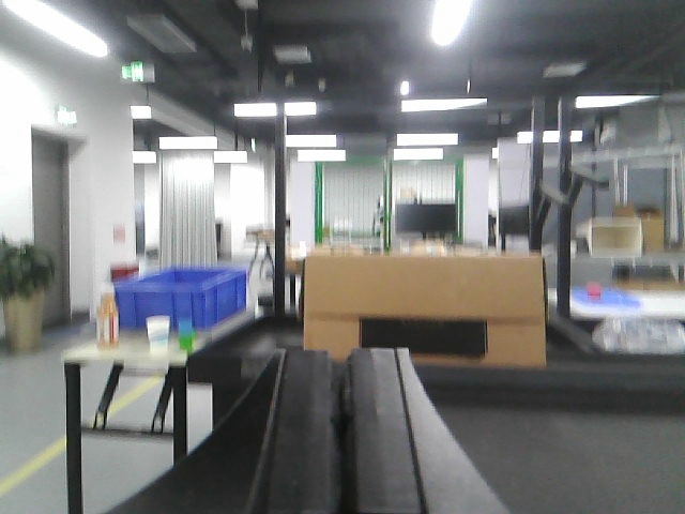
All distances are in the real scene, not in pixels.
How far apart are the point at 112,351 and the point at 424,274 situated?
38.97 inches

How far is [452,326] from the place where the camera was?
3.473 ft

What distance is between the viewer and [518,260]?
1031 millimetres

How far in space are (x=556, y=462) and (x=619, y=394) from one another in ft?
1.026

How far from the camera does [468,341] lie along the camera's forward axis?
3.459 ft

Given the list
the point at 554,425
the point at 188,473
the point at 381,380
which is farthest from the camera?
the point at 554,425

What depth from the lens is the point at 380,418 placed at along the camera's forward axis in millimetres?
85

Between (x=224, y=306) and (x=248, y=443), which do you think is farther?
(x=224, y=306)

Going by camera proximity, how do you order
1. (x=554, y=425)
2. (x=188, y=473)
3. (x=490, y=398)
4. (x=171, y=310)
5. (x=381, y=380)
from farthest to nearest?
(x=171, y=310) → (x=490, y=398) → (x=554, y=425) → (x=381, y=380) → (x=188, y=473)

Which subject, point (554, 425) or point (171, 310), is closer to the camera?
point (554, 425)

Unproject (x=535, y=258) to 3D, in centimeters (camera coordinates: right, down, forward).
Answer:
(39.3, 4.8, 102.5)

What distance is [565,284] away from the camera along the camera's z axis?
77.73 inches

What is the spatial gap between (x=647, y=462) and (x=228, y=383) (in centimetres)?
101.2

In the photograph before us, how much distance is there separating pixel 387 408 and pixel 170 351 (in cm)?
155.1

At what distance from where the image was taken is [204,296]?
166.0cm

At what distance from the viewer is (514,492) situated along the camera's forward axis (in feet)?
2.261

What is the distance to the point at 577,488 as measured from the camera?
0.696 m

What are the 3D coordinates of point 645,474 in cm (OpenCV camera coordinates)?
(42.7, 32.7, 72.5)

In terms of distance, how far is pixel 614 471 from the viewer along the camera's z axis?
2.420ft

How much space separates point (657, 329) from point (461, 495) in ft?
6.395

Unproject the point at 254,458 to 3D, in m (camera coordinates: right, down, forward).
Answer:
(-0.011, 0.032, 0.077)

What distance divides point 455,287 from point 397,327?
140mm

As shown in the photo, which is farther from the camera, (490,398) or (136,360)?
(136,360)
